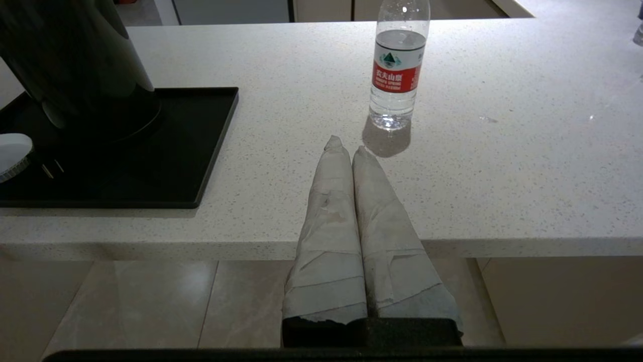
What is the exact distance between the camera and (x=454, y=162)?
0.409 meters

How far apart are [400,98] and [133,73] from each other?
36.1 centimetres

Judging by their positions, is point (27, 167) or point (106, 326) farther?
point (106, 326)

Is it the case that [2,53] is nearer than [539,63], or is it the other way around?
[2,53]

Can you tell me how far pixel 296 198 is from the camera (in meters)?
0.377

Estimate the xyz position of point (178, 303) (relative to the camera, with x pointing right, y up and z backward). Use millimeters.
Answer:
(-511, -419, -1130)

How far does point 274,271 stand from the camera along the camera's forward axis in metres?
1.195

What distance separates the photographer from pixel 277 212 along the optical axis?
14.29 inches

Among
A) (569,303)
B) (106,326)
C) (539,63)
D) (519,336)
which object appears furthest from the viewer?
(106,326)

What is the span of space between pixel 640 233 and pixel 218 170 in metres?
0.479

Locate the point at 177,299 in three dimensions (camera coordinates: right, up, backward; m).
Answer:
(-0.516, -0.410, -1.138)

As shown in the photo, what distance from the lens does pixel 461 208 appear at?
0.359 m

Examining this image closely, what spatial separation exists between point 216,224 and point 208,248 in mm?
27

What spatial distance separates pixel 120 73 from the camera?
1.349 feet

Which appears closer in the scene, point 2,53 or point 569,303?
point 2,53

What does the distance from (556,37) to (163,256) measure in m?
0.818

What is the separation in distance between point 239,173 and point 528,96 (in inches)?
18.13

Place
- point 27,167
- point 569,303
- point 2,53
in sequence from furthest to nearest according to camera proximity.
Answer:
point 569,303 → point 27,167 → point 2,53

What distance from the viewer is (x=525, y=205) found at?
360 mm

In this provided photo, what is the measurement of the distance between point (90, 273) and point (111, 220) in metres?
1.105

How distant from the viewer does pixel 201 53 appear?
25.35 inches

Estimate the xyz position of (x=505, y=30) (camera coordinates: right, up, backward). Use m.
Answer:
(0.389, 0.328, -0.675)

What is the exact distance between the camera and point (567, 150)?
0.420 m
